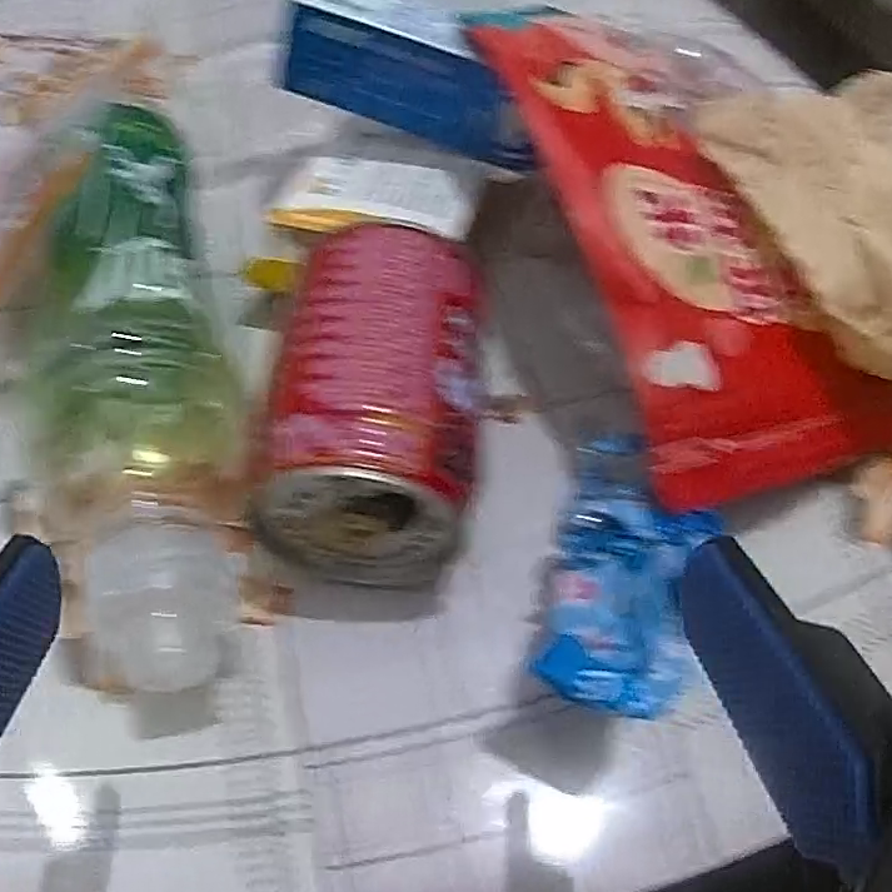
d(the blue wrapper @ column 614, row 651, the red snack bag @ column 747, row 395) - 9.0 centimeters
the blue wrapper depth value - 15.7 centimeters
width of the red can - 5.2 centimeters
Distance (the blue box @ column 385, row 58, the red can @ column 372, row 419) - 16.1 centimeters
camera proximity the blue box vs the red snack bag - the red snack bag
